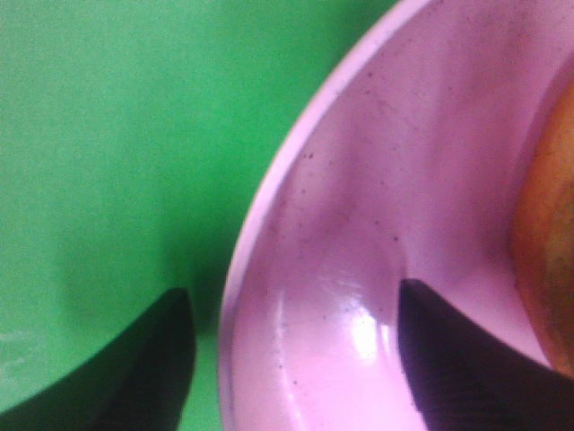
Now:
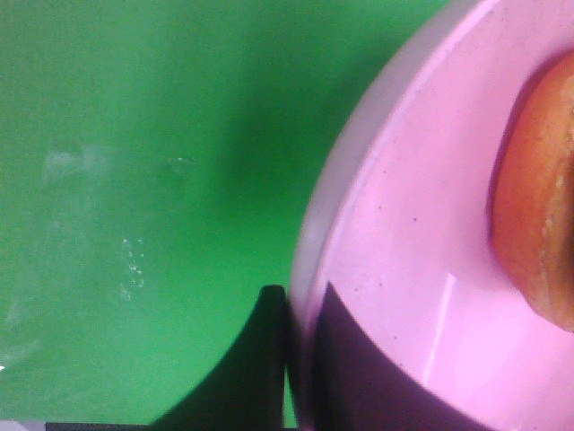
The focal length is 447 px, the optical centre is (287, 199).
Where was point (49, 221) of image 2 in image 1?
out of view
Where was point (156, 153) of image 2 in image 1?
out of view
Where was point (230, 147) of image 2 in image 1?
[61, 297]
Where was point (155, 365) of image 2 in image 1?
out of view
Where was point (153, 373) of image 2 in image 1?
out of view
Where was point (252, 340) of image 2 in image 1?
on the gripper
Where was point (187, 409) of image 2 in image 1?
on the gripper
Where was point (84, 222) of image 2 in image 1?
out of view
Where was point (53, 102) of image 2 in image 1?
out of view
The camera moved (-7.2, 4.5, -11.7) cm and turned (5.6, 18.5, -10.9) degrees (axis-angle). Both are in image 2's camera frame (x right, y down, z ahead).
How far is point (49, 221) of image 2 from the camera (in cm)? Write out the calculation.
Match in image 1: out of view, so can't triangulate
Depth ≈ 18.6 cm
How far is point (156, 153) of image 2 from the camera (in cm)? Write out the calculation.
Match in image 1: out of view, so can't triangulate
Depth ≈ 19.6 cm
